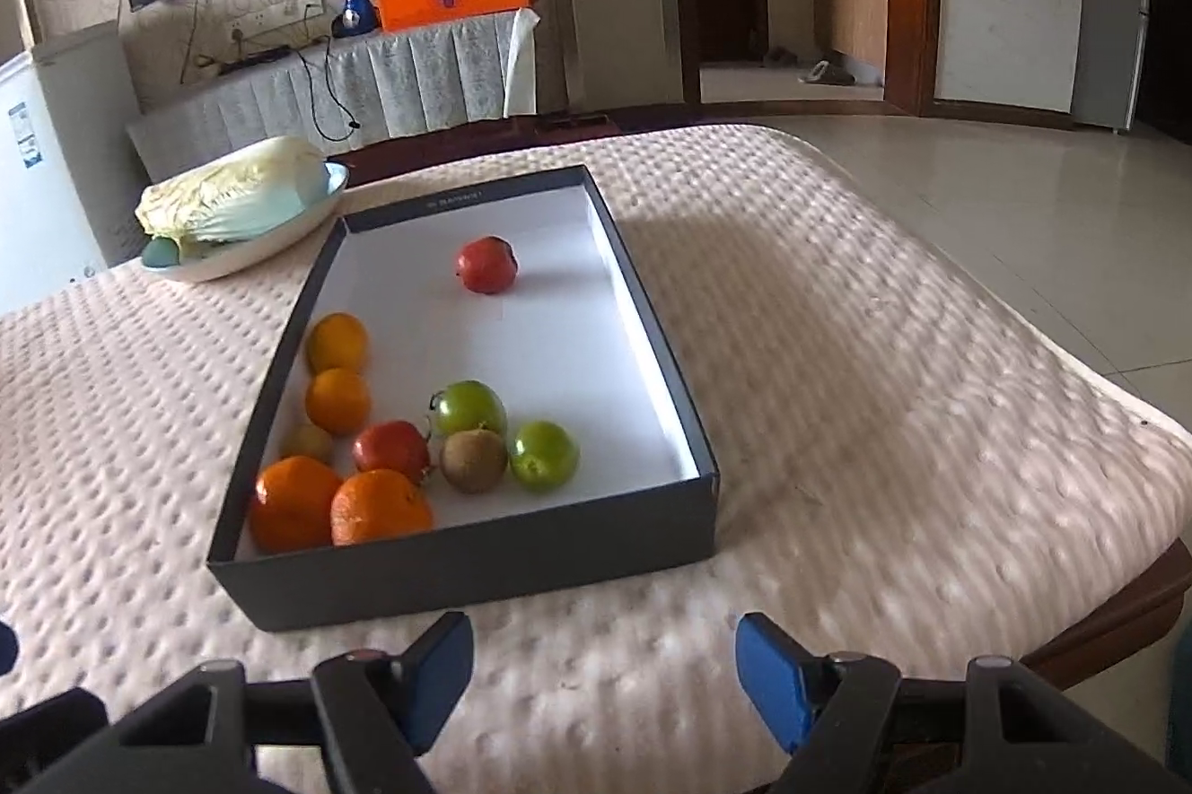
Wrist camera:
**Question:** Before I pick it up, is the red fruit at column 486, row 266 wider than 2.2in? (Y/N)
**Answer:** N

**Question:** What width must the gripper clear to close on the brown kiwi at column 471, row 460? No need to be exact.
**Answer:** 1in

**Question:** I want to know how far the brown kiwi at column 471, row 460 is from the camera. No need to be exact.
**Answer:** 10in

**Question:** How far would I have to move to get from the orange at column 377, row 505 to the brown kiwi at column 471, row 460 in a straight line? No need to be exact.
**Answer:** 2in

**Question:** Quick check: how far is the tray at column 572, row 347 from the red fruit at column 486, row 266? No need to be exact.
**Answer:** 3in

